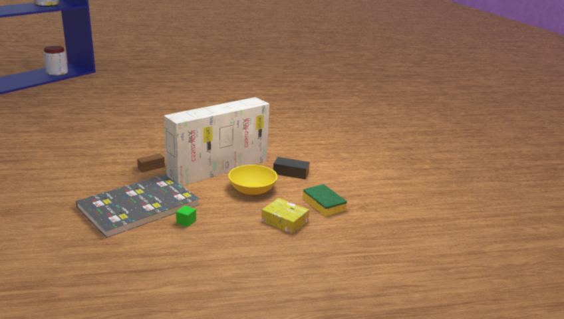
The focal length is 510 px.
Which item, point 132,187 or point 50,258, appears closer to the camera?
point 50,258

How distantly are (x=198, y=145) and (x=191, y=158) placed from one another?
0.035 meters

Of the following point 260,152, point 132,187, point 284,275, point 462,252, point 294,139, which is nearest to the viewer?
point 284,275

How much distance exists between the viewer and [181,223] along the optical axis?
109.0cm

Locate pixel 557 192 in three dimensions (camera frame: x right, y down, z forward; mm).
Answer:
(725, 87, 1332)

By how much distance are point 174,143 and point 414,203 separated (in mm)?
597

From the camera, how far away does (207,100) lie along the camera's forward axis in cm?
184.6

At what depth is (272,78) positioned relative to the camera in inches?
84.61

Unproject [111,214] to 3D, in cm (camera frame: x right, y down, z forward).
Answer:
(-36.5, 11.9, 108.4)

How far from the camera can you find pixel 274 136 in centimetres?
157.2

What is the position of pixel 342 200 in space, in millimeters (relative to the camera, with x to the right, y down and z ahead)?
(140, 95, 1176)

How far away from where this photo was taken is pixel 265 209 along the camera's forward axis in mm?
1115

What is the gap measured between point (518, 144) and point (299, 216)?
0.910 m

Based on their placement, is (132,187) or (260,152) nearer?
(132,187)

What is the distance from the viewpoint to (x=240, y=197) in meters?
1.215

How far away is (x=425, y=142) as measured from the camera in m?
1.596

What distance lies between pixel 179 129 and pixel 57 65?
3.446 ft

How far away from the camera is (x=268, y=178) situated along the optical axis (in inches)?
50.22

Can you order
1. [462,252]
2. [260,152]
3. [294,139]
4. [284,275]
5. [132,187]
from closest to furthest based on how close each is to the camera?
[284,275]
[462,252]
[132,187]
[260,152]
[294,139]

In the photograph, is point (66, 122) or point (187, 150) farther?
point (66, 122)

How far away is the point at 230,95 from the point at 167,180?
743 mm

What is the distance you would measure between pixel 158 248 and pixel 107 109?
845mm

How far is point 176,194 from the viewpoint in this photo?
117.9 cm
